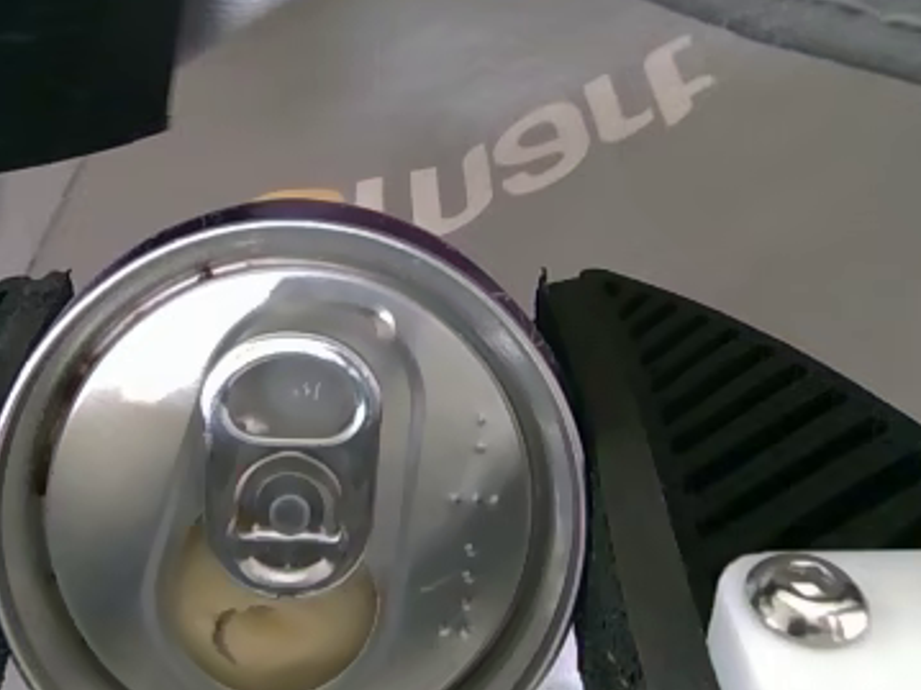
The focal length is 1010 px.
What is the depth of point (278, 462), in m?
0.09
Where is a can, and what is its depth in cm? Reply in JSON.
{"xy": [286, 483], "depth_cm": 8.9}
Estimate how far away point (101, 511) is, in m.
0.09
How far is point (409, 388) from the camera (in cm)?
9.3
